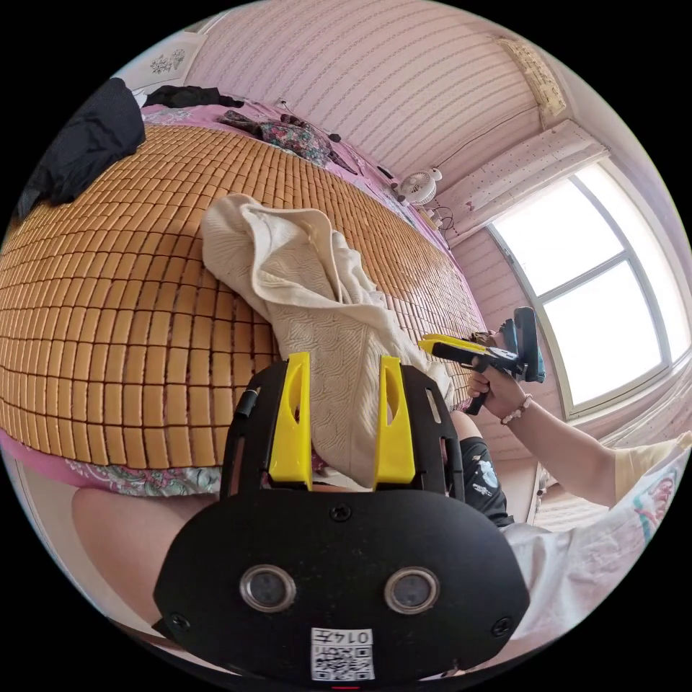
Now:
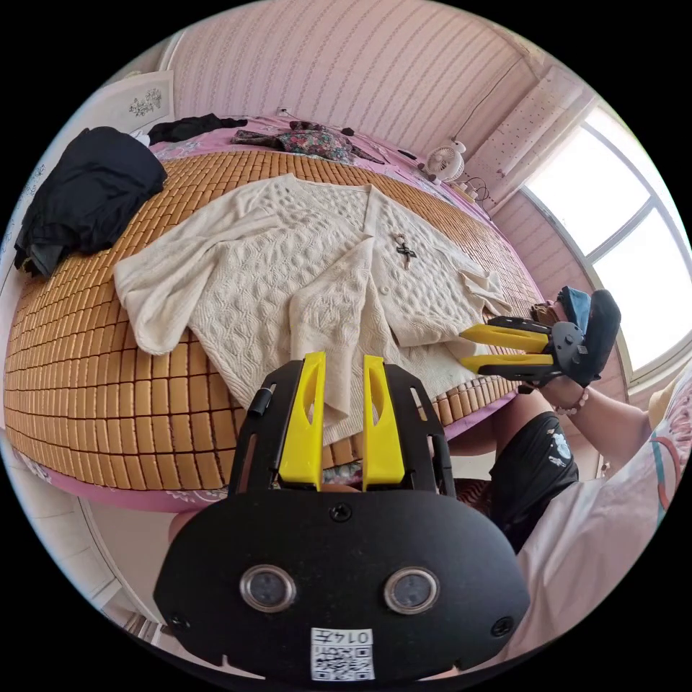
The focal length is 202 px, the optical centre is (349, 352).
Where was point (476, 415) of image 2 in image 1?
hidden
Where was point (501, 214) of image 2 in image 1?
[462, 246]
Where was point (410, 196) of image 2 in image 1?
[371, 209]
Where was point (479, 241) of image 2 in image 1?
[430, 264]
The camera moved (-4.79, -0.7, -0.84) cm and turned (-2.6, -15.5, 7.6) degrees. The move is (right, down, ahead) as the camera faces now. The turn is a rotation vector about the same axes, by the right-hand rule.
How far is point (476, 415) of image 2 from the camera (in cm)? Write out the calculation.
Same point in image 1: hidden, so can't triangulate
Depth by eye: about 33.3 cm
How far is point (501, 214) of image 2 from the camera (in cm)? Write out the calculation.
Same point in image 1: (462, 246)
Lens distortion: too large to triangulate
Depth by eye: about 128.3 cm
